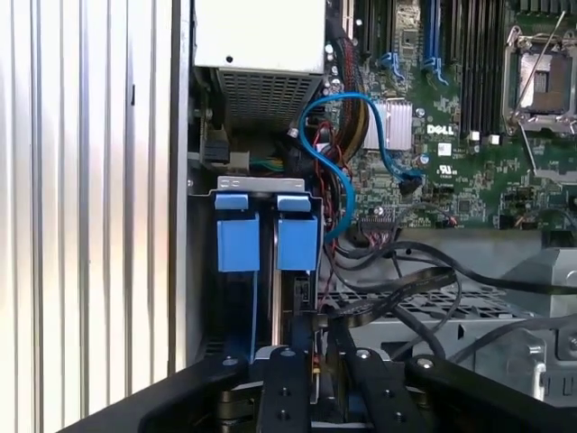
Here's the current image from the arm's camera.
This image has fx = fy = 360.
Depth estimate for point (464, 183), please. Roughly is fine. Spell it out.
=> three hundred thirty-eight millimetres
What's the 3D distance the perforated bay wall at (433, 307) to point (416, 82)? Roughly is fine. Spell it out.
=> two hundred millimetres
How far from the camera would you say point (378, 269) is? Roughly is fine. Spell it out.
=> three hundred forty-one millimetres
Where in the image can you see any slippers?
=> not in view
